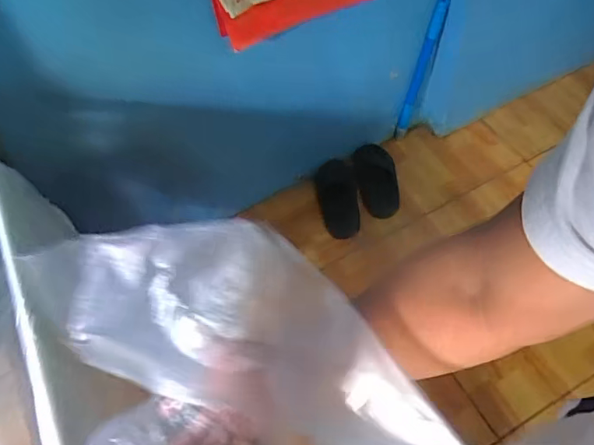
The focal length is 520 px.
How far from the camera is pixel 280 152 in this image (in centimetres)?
166.8

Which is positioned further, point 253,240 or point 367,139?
point 367,139

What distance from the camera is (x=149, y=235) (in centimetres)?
46.4

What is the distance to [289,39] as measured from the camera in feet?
4.073

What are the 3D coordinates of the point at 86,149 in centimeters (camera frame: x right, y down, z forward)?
(-50.2, -17.4, 127.7)

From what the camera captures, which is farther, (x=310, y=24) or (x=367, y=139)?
(x=367, y=139)

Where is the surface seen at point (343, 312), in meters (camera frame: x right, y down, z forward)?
(0.037, 0.071, 0.406)

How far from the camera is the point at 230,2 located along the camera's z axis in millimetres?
1039

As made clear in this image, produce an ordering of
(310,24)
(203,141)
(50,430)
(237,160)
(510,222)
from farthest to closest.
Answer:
(237,160), (203,141), (310,24), (50,430), (510,222)

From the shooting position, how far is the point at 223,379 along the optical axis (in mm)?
446

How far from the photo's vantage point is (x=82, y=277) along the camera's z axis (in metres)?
0.509

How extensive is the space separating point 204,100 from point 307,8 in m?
0.343

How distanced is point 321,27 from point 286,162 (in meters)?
0.549

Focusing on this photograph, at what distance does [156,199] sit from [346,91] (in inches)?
24.74

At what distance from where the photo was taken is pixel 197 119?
1.358 meters

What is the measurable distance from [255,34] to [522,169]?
1024 millimetres

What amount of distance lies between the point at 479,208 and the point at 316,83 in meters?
0.628

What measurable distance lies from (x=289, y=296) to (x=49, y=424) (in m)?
0.417

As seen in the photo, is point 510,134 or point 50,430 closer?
point 50,430

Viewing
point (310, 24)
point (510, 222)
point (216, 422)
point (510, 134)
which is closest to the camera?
point (510, 222)

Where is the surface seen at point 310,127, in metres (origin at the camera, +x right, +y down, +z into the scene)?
(0.042, -0.297, 1.615)

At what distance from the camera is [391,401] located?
0.384 metres

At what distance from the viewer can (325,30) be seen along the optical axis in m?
1.277
